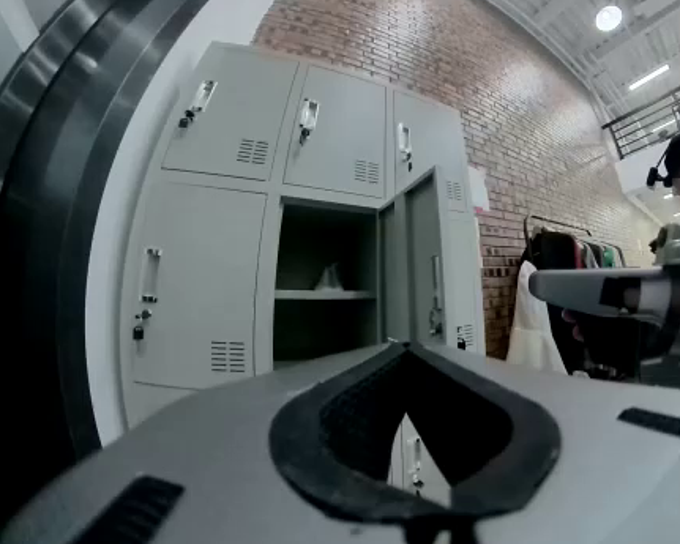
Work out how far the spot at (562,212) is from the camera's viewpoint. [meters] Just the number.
1.38
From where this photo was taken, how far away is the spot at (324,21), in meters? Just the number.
1.00
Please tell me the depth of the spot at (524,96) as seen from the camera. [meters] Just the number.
1.43
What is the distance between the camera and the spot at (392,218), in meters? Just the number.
0.52
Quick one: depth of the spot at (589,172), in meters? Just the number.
1.66
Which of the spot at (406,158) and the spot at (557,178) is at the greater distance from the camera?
spot at (557,178)
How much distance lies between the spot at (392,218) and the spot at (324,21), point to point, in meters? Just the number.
1.47
